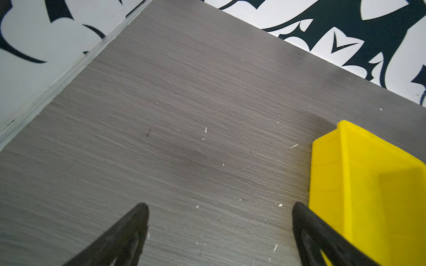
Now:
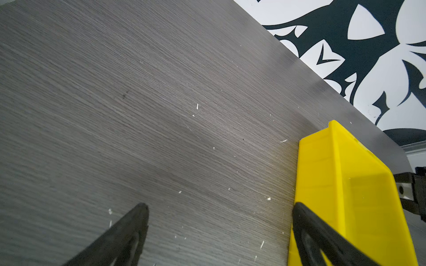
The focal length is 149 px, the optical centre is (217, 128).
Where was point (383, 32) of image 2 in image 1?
[405, 4]
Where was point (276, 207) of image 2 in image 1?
[288, 213]
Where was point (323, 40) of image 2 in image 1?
[334, 28]
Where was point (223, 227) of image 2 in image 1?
[237, 234]
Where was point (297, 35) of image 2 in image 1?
[304, 29]
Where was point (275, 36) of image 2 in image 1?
[280, 36]
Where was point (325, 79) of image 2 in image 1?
[344, 66]
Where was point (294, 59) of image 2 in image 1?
[303, 54]
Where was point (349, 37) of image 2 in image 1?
[363, 18]
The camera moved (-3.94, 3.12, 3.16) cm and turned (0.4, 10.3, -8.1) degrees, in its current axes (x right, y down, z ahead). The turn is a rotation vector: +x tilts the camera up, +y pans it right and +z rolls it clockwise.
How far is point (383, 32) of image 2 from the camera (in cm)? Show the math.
Same point in image 1: (405, 4)
Lens distortion: small, but non-square pixels can throw off triangulation
Depth by eye ≈ 42.2 cm
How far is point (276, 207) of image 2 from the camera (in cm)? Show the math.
Same point in image 1: (288, 213)
Lens distortion: small, but non-square pixels can throw off triangulation
Depth by eye ≈ 23.3 cm
